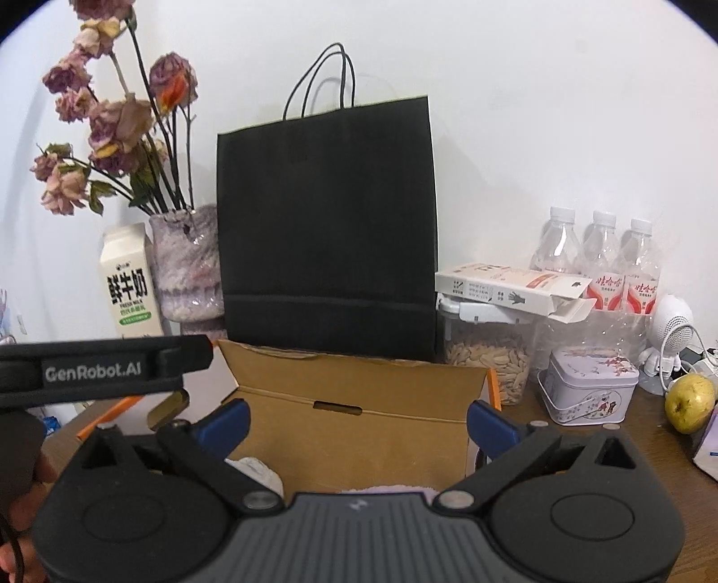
Okay, the spot at x=355, y=464 versus the spot at x=486, y=248: which one's closer to the camera?
the spot at x=355, y=464

How far off is the spot at x=177, y=297 from the spot at x=429, y=555? No need to be exact. Write numbers in words.
forty-three centimetres

From where the camera is, is the spot at x=177, y=297 the more distant one compared to the spot at x=378, y=435? Yes or no?
yes

